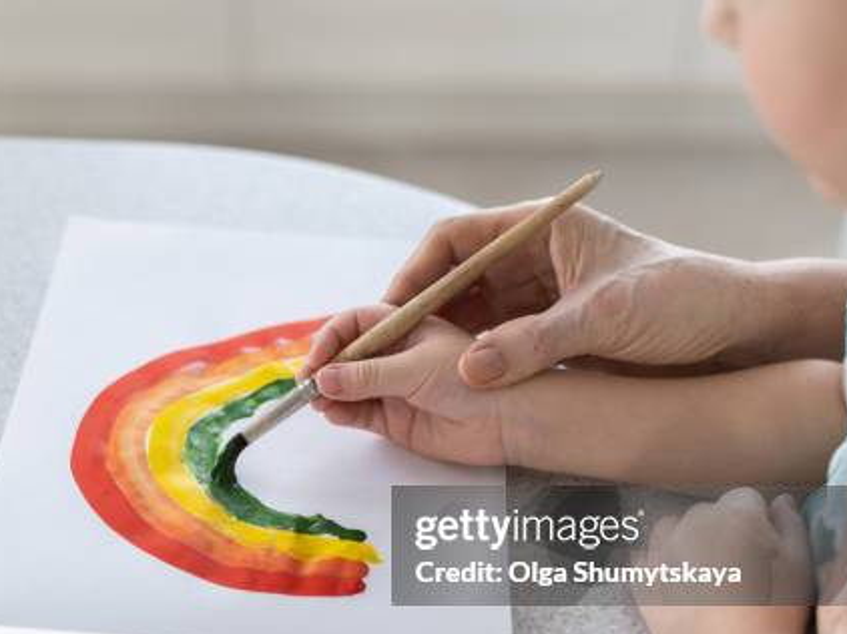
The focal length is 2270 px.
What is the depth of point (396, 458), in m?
0.843
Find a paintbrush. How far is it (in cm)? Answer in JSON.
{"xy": [412, 311], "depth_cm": 84.0}
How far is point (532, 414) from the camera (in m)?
0.834
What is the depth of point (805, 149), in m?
0.718
